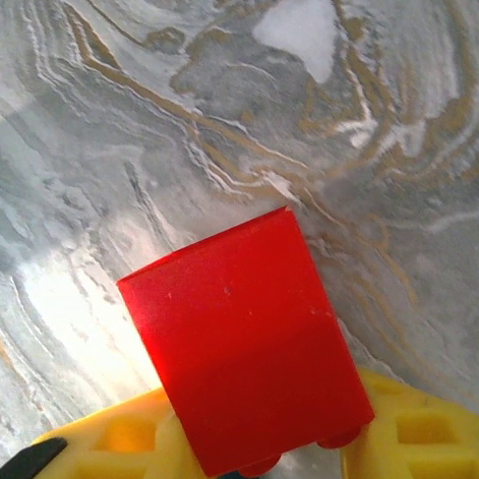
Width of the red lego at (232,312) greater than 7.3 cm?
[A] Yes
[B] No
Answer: [B]
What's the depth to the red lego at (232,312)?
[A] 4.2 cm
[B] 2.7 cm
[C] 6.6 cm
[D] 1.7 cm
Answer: [C]
